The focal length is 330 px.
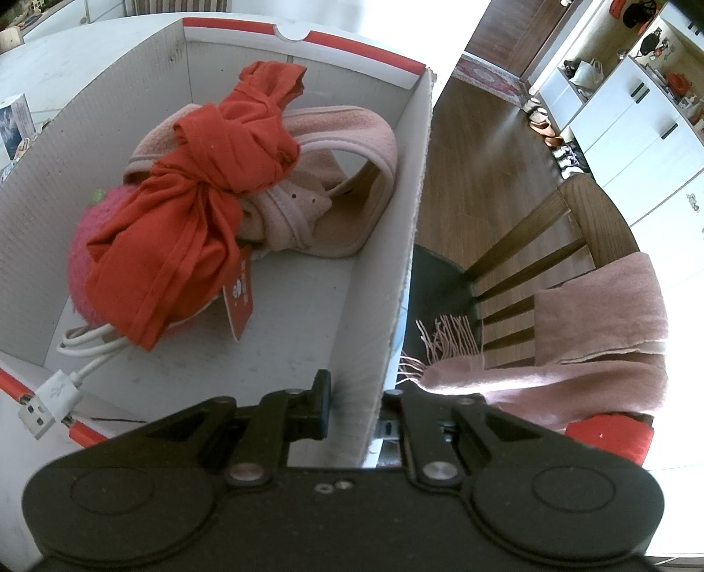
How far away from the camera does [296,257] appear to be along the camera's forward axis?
0.766ft

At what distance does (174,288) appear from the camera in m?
0.095

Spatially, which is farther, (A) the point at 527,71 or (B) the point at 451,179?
(A) the point at 527,71

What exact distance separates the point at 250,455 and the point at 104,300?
0.238 feet

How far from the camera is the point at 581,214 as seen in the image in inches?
15.74

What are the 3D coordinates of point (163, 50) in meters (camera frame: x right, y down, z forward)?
(-0.148, -0.202, 0.173)

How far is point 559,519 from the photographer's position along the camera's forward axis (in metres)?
0.035

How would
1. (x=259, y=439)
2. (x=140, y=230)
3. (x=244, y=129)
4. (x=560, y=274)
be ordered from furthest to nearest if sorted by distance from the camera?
1. (x=560, y=274)
2. (x=244, y=129)
3. (x=140, y=230)
4. (x=259, y=439)

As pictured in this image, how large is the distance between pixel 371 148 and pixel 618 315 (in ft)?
1.267

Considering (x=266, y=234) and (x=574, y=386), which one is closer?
(x=266, y=234)

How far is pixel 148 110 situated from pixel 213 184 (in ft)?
0.608

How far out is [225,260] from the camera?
0.359 feet

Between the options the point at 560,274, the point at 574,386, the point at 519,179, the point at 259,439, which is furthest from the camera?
the point at 519,179

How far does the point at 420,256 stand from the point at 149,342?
640 mm

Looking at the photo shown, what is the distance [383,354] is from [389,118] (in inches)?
8.69

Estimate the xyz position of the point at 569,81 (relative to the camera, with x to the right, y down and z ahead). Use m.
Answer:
(1.721, -1.718, 1.671)

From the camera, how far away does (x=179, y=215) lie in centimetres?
9.8

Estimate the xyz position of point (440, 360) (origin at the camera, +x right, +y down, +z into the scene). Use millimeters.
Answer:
(164, 104, 566)

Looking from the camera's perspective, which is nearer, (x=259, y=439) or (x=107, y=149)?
(x=259, y=439)

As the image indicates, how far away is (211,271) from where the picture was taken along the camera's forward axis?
10.4 cm

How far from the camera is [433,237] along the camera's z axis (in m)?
1.243

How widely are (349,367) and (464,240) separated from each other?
4.143ft

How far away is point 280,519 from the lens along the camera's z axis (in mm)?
43
